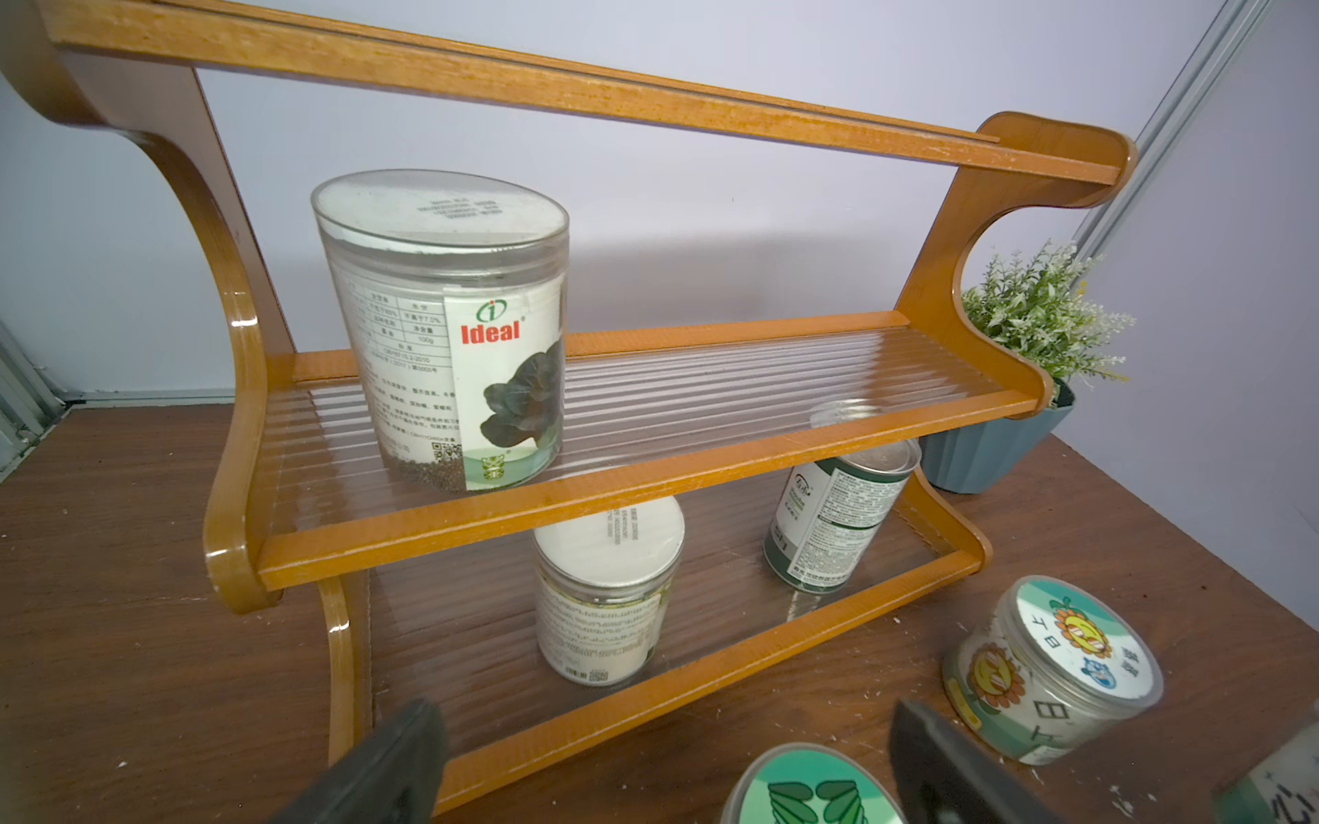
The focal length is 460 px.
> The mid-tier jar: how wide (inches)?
3.0 in
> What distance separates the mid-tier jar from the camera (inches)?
6.1 in
